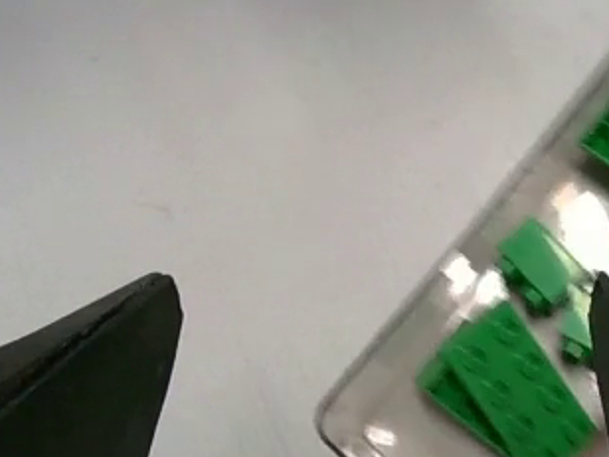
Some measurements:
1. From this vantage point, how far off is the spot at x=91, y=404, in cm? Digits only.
11.7
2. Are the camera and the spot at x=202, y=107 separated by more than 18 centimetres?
Yes.
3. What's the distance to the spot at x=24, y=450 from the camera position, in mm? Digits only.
98
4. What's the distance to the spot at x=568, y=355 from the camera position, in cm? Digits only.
29.0
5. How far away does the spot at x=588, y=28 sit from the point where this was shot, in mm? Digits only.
342
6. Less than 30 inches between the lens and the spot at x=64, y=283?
Yes.
